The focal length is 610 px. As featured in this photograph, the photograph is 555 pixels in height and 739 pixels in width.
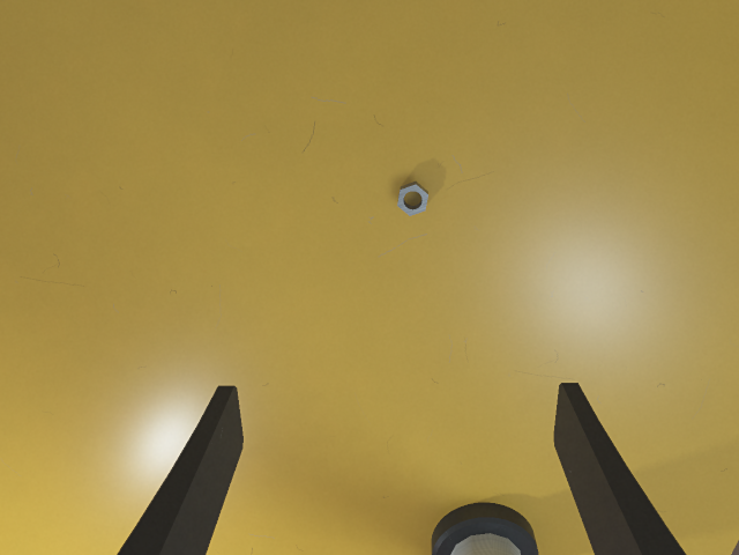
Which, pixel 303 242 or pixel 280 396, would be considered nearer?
pixel 303 242

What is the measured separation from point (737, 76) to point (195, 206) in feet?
1.20

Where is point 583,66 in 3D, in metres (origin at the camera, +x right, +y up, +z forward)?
(0.135, 0.133, 0.380)

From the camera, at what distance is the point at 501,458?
493 mm

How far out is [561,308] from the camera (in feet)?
1.45

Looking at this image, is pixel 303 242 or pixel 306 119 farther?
pixel 303 242

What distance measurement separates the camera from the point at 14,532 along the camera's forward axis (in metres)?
0.55

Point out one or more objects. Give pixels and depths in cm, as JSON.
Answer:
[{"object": "nut", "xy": [417, 207], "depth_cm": 41.2}]

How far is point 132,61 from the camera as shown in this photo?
0.40 meters

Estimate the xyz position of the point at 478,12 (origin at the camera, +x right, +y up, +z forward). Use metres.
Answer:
(0.067, 0.163, 0.373)

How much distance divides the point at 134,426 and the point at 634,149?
1.418 ft

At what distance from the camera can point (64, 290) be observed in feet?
1.51

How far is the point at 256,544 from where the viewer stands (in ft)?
1.78

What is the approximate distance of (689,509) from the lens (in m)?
0.50

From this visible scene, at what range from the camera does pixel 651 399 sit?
464 mm

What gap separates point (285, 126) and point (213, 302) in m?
0.14

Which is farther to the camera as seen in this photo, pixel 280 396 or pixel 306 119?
pixel 280 396

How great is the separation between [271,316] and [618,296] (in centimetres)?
25.4
